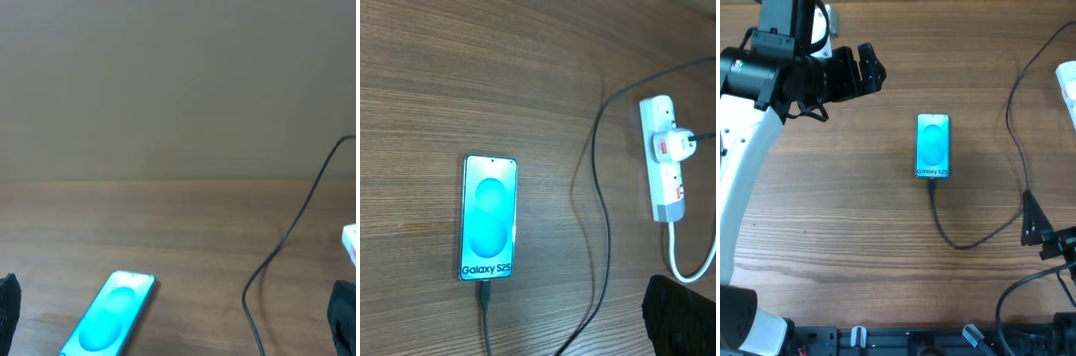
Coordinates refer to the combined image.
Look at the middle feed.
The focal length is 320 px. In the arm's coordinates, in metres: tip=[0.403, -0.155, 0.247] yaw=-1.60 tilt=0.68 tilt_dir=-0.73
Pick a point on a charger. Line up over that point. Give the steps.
Charger: at (483, 317)
Spot straight below the gripper: (371, 220)
Error right in the picture ~ 0.131 m
Error up in the picture ~ -0.119 m
Picture right, in the arm's axes = (cos(yaw), sin(yaw)) = (cos(-1.60), sin(-1.60)) = (-0.029, -1.000)
Picture up, in the arm's axes = (-sin(yaw), cos(yaw)) = (1.000, -0.029)
Move = error right * picture right + error up * picture up = 0.131 * (-0.029, -1.000) + (-0.119) * (1.000, -0.029) = (-0.123, -0.128) m
Target = tip + move = (0.403, -0.155) + (-0.123, -0.128) = (0.280, -0.283) m
Length of the move = sqrt((-0.123)**2 + (-0.128)**2) = 0.178 m
Lined up before moving (within 0.02 m)? 0.178 >= 0.02, so no
